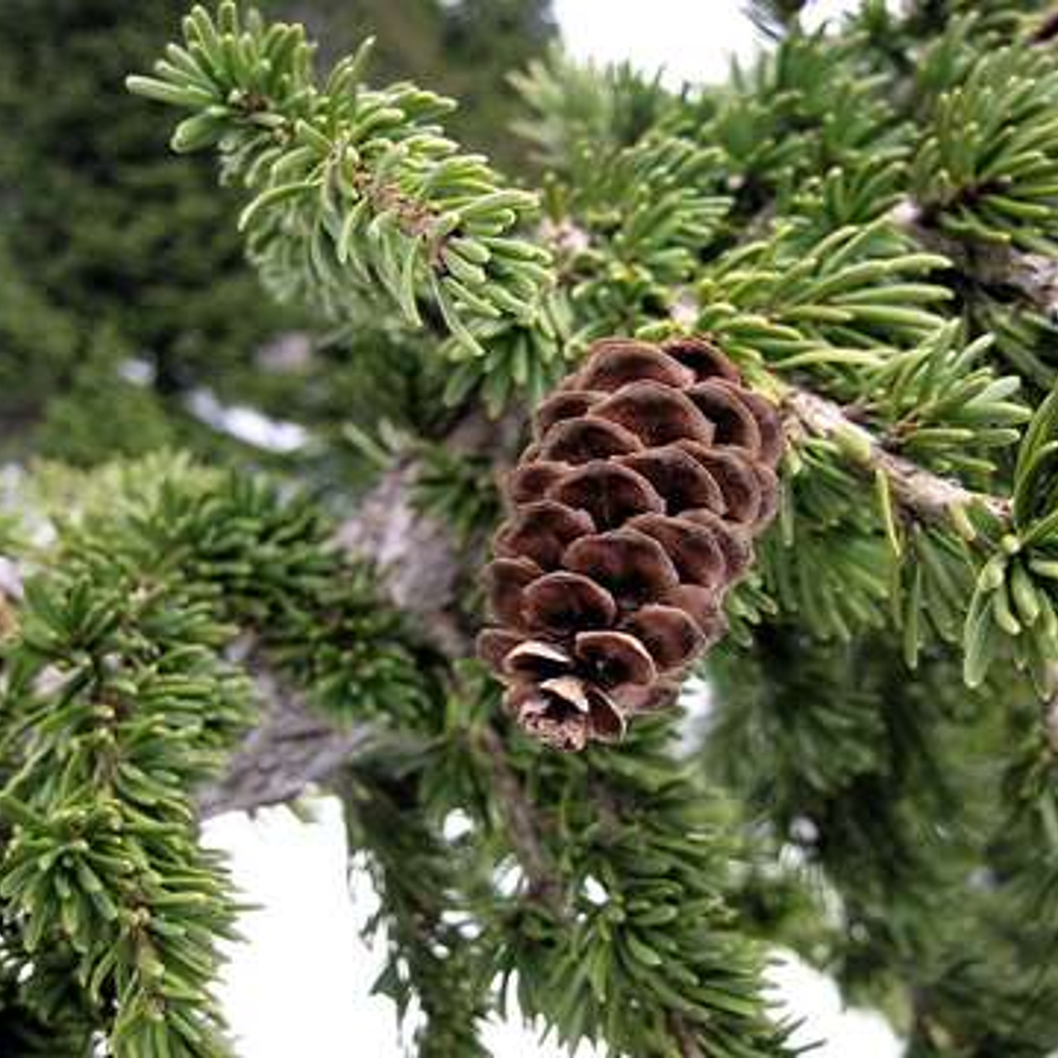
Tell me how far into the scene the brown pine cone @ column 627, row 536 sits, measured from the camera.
0.284 meters from the camera.
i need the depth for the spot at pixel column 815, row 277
Estimated at 0.332 meters.
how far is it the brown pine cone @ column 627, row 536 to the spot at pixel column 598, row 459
Somewhere around 0.014 meters.
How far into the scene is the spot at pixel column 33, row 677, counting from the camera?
That's 0.360 meters.
